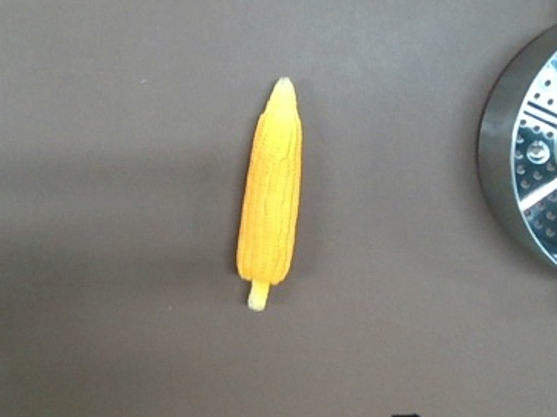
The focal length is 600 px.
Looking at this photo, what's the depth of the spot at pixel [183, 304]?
0.567 m
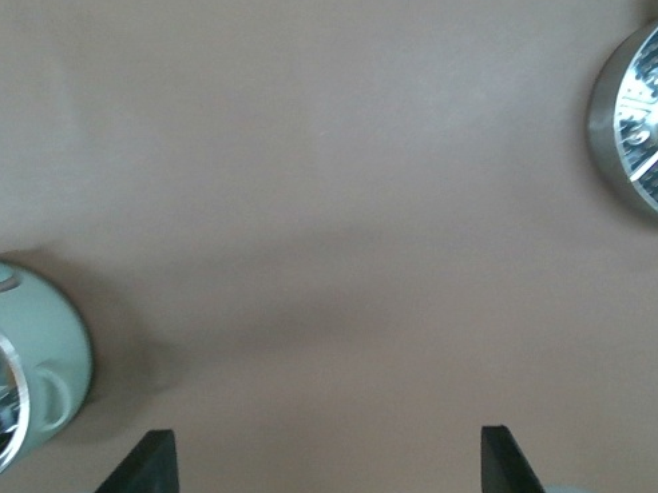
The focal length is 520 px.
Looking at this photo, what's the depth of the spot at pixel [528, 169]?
0.585 m
